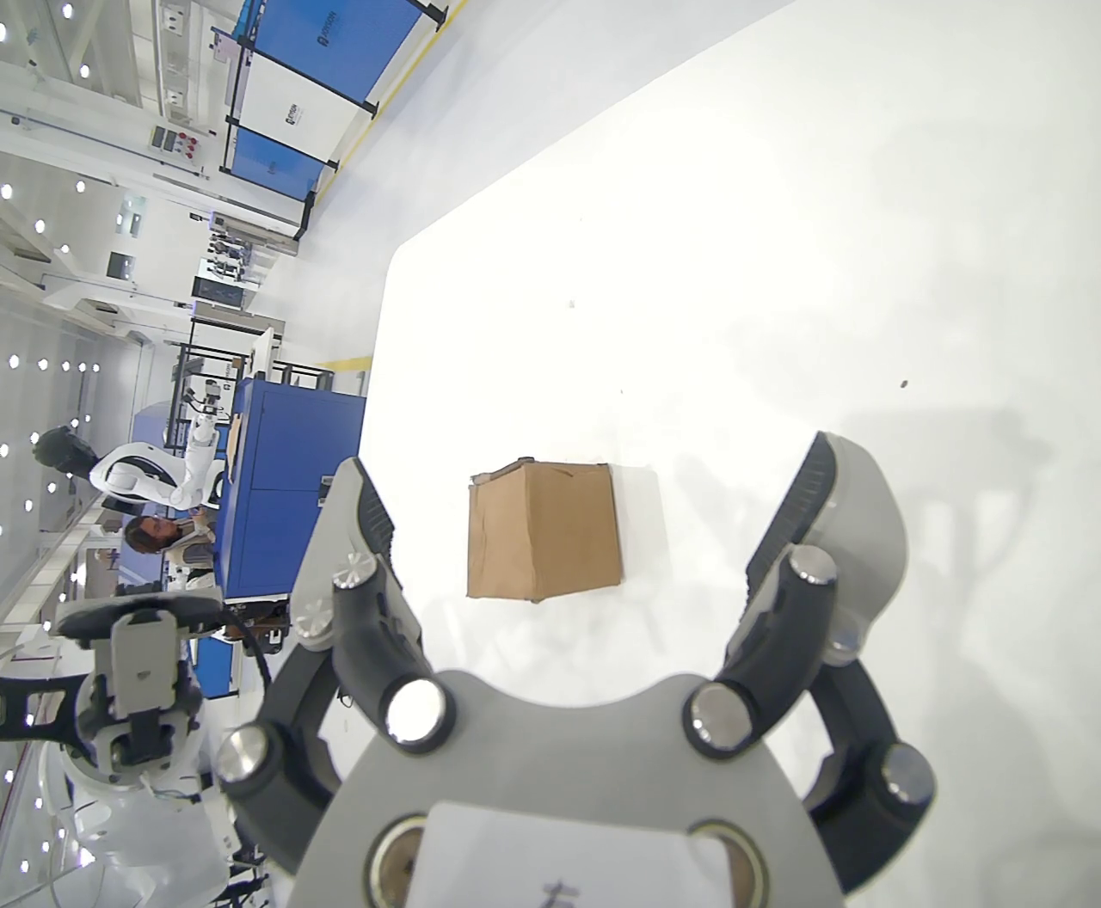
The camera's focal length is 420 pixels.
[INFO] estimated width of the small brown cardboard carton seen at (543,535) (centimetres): 11
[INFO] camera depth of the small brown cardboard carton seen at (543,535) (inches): 10
